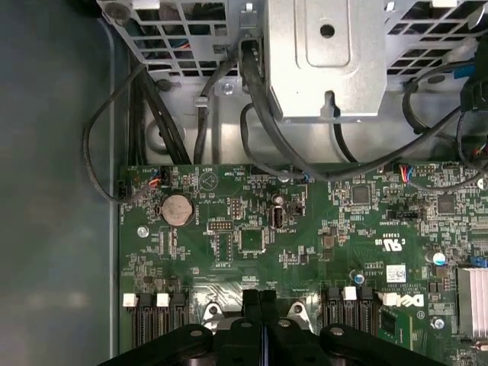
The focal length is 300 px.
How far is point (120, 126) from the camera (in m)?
0.207
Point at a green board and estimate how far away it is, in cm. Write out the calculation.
Location: (370, 225)
Edges: (119, 216), (455, 271)
Span in pixels = √((455 − 119)² + (271 − 216)²) = 340 px
Physical span ≈ 22.7 cm
Depth = focal length × physical span / span in pixels = 300 × 22.7 / 340 = 20.0 cm
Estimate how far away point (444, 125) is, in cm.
18.4
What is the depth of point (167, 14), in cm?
14.0
